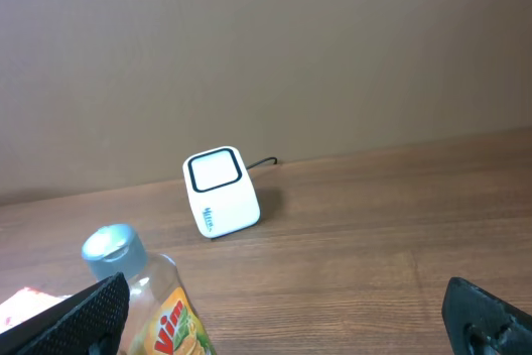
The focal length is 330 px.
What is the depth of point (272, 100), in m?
0.594
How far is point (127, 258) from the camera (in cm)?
18.9
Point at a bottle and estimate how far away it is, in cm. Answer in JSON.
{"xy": [162, 329], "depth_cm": 20.6}
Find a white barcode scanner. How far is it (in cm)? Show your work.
Location: (225, 208)
Edge pixels: (189, 201), (249, 181)
Size in pixels = sqrt((249 - 189)^2 + (201 - 181)^2) = 63 px
Physical size: about 8.7 cm
Distance = focal length * physical size / size in pixels = 330 * 8.7 / 63 = 45.6 cm
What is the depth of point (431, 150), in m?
0.570
